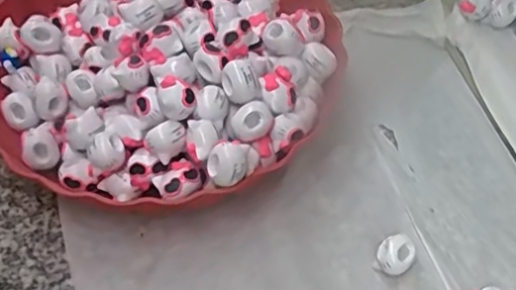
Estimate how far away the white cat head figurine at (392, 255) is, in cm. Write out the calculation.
Opposite edges: (395, 233), (395, 276)
Real span ≈ 2.6 cm
Span in pixels = 276 - 233 = 43 px
Focal length ≈ 600 px
Depth = focal length * real span / span in pixels = 600 * 2.6 / 43 = 36.3 cm
